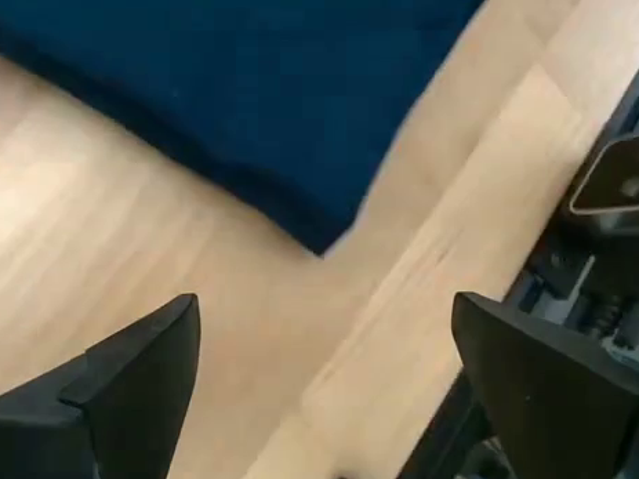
the cloth at pixel [267, 77] distance (gripper tips) (mm): 87
